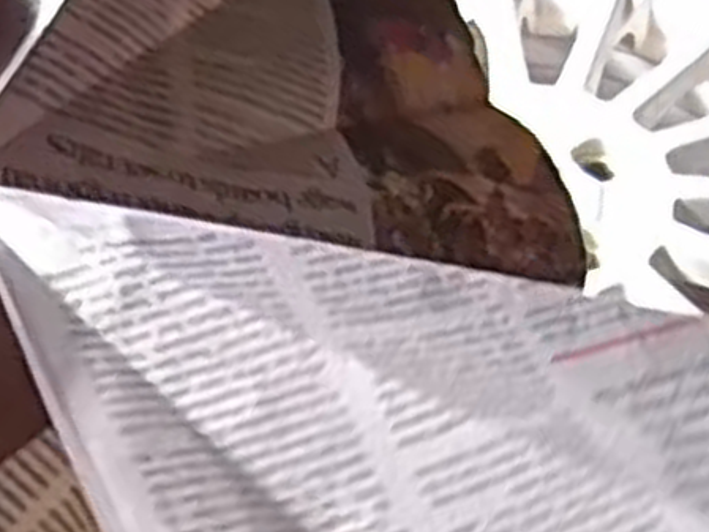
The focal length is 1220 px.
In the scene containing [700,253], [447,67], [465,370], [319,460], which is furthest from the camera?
[700,253]

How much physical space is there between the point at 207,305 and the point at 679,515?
4.69 inches

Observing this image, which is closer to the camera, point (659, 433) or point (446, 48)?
point (659, 433)

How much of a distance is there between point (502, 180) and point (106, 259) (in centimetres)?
17.2

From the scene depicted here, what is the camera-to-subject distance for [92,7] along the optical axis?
32.8cm

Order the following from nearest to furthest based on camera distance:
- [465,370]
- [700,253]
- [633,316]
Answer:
[465,370] → [633,316] → [700,253]

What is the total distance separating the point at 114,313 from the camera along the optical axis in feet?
0.903

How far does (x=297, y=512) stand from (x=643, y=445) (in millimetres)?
92

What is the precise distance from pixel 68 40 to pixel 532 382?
14.6cm

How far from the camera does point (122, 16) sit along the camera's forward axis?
33.8 cm

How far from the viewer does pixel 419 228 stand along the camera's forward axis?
0.379 m

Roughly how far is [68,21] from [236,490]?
13.5 cm

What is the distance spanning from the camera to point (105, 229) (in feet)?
0.937

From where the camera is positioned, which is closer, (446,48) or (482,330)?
(482,330)

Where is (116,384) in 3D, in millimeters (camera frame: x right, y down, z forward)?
(-49, 24, 264)

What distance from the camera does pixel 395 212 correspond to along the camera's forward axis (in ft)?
1.231

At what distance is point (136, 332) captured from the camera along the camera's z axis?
0.901 feet

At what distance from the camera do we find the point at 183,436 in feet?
0.857

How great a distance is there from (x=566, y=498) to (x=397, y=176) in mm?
137

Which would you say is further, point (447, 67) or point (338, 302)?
point (447, 67)

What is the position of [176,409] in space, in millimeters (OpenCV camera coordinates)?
(-37, 30, 266)

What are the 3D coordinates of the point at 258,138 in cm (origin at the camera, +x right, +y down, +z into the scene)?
(-2.8, -3.7, 35.9)

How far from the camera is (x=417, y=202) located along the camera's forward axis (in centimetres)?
38.3
